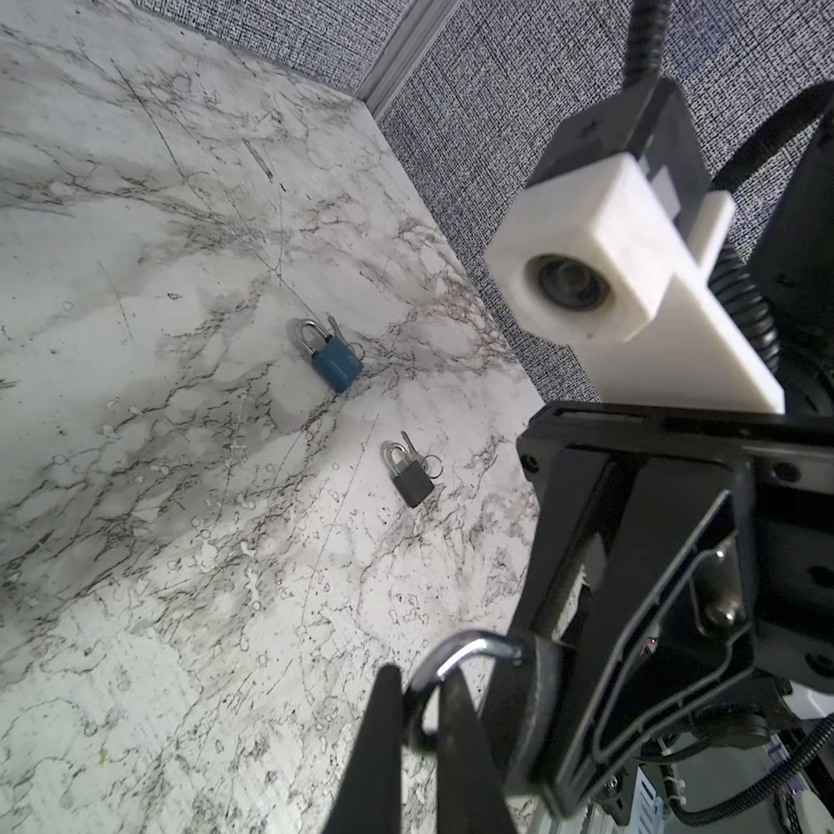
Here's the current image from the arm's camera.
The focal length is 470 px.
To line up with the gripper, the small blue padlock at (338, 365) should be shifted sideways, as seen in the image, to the right.
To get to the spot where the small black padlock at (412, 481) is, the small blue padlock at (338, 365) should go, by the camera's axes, 6.0 centimeters right, 8.9 centimeters down and 1.0 centimeters forward.
